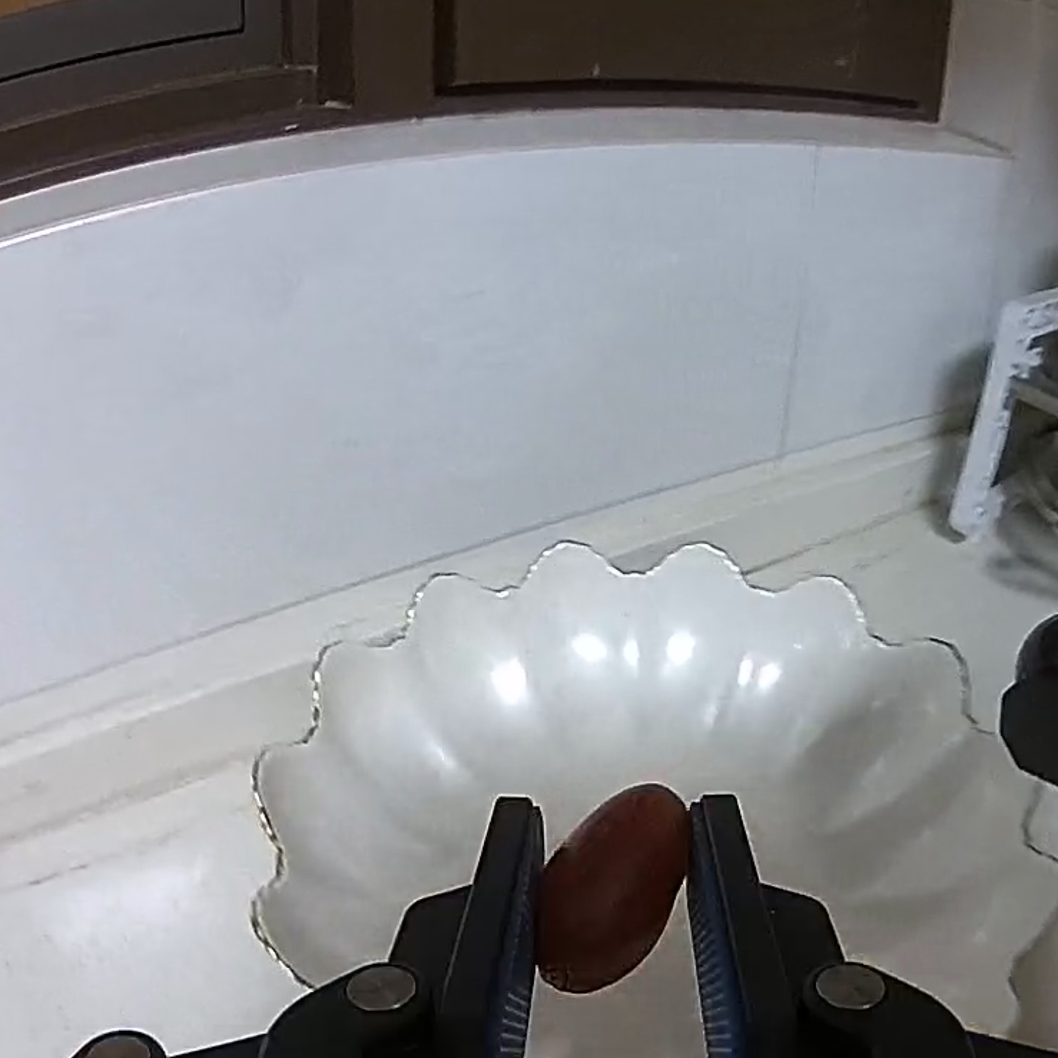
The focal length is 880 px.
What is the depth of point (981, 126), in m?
0.492
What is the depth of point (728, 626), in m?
0.401
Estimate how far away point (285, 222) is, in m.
0.285
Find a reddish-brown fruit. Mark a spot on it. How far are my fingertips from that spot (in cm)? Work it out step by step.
Where the fingertips would meet: at (610, 825), depth ≈ 13.1 cm
Reddish-brown fruit: at (610, 881), depth ≈ 10.8 cm
Forward = object depth - fingertip depth = 10.8 - 13.1 = -2.3 cm
Right of the fingertips ≈ 0.0 cm
Down from the fingertips ≈ 0.1 cm
Distance = √(forward² + right² + down²) = √((-2.3)² + 0.0² + 0.1²) = 2.3 cm
